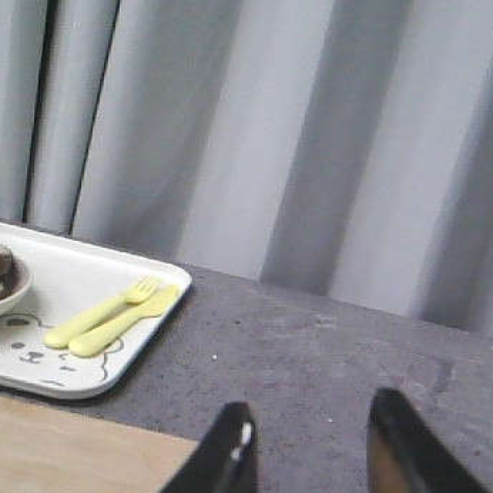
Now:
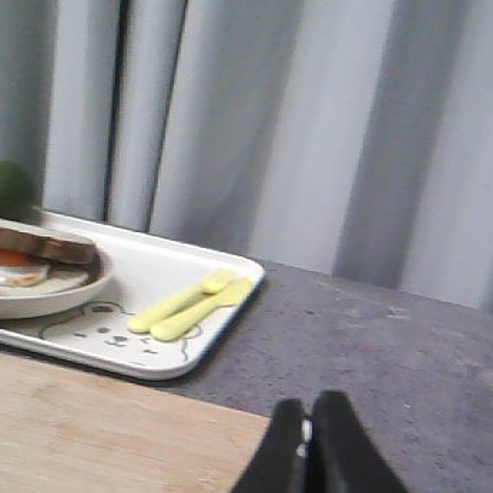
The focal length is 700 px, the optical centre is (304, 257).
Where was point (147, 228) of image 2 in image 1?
[70, 231]
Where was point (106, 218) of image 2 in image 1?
[26, 219]
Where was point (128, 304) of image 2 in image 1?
[47, 316]
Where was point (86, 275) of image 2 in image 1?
[1, 287]
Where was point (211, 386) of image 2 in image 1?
[131, 405]
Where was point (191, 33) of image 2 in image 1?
[117, 33]
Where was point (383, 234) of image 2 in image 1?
[313, 240]
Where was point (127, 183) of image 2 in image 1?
[49, 184]
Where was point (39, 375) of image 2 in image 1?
out of view
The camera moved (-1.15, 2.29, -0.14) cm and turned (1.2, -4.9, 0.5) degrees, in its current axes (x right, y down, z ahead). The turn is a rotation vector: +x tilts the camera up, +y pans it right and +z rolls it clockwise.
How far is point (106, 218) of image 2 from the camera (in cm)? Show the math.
Match in image 1: (26, 219)
Lens distortion: small
Without the rotation = (26, 219) rotated by (-1.2, 4.9, -0.5) degrees = (93, 237)
Disparity in y = 237 - 218 = 19 px
Pixels from centre = 237 - 257 = -20 px
Depth = (focal length * move down - pixels from centre * move ahead) / disparity = (700 * 2.29 - (-20) * (-0.14)) / 19 = (1603 - 2.8) / 19 = 1600.2 / 19 = 84.2 cm
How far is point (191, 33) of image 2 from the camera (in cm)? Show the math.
Match in image 1: (117, 33)
Lens distortion: small
Without the rotation = (117, 33) rotated by (-1.2, 4.9, -0.5) degrees = (179, 54)
Disparity in y = 54 - 33 = 21 px
Pixels from centre = 54 - 257 = -203 px
Depth = (focal length * move down - pixels from centre * move ahead) / disparity = (700 * 2.29 - (-203) * (-0.14)) / 21 = (1603 - 28.42) / 21 = 1574.58 / 21 = 75.0 cm
